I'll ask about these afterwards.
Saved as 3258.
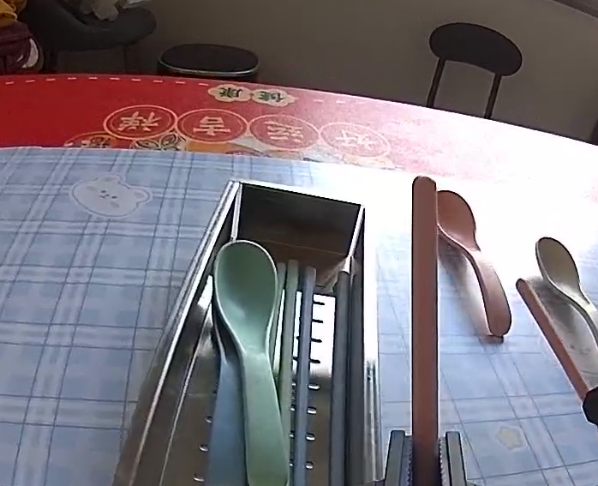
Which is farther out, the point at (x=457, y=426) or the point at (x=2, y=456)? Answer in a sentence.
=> My answer is the point at (x=457, y=426).
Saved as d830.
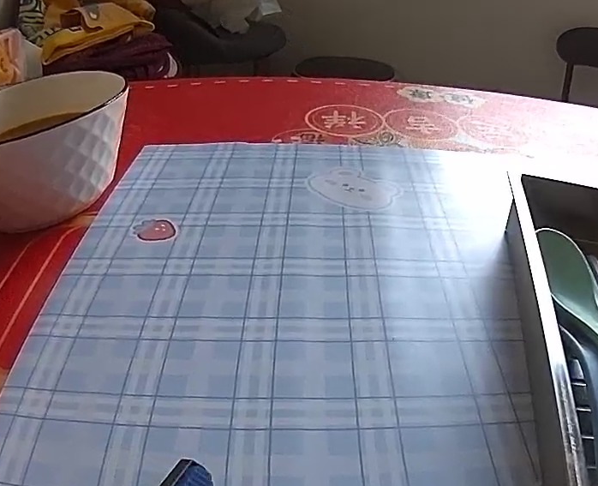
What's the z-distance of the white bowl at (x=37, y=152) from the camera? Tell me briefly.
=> 0.287 meters, roughly.
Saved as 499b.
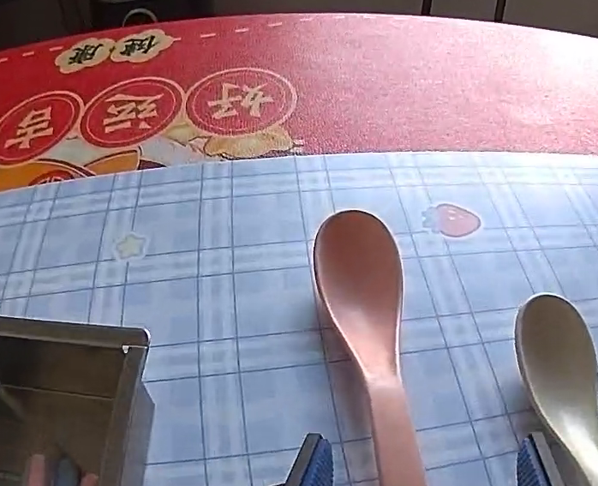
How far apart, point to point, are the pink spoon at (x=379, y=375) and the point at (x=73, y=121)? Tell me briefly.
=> Approximately 0.266 meters.
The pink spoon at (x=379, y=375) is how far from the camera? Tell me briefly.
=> Approximately 0.183 meters.
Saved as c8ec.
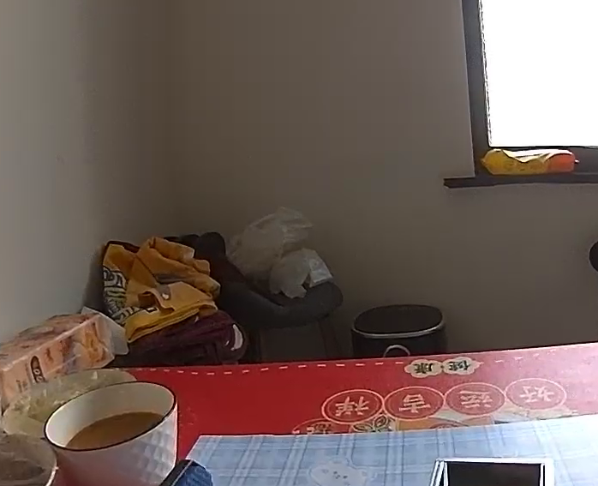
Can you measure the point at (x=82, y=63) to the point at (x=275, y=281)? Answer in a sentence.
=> That's roughly 0.687 meters.
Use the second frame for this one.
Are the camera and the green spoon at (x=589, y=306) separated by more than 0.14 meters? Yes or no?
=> Yes.
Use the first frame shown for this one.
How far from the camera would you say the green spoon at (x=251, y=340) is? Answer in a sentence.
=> Its depth is about 0.252 meters.
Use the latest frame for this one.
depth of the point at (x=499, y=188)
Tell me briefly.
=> Looks like 1.332 meters.
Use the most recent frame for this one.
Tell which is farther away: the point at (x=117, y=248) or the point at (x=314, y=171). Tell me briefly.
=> The point at (x=314, y=171).
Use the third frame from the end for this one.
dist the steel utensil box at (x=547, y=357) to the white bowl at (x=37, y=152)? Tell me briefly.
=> Looks like 0.293 meters.
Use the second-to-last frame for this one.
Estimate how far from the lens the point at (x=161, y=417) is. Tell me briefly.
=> Estimated at 0.190 meters.
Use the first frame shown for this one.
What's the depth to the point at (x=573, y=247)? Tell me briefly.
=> 0.427 meters from the camera.
